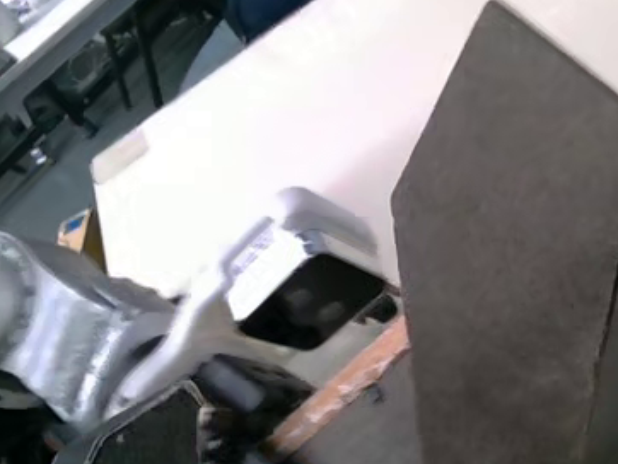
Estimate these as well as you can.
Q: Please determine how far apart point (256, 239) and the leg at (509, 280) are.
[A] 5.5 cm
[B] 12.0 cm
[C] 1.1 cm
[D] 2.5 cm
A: B
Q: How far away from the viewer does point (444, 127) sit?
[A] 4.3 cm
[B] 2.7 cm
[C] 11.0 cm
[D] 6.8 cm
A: C
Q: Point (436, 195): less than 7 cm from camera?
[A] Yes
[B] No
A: B
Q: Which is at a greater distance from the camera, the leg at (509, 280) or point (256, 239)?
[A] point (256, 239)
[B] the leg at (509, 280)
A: A
